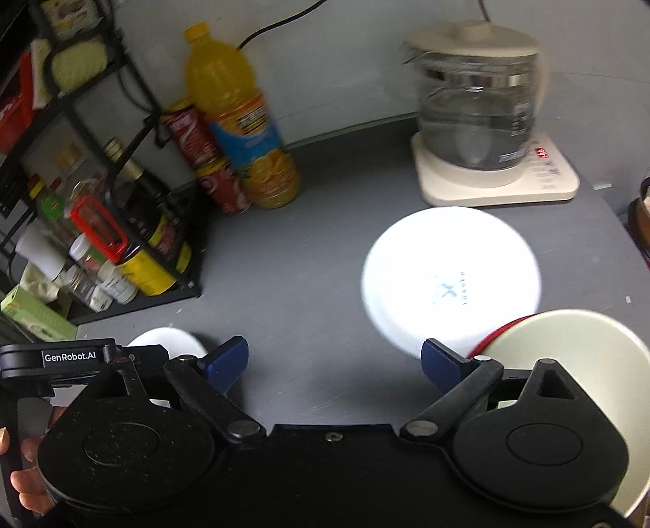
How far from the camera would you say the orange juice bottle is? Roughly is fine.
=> Approx. 323 mm
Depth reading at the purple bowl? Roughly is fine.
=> I don't see the purple bowl anywhere in the frame.
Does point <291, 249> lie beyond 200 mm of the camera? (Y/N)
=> Y
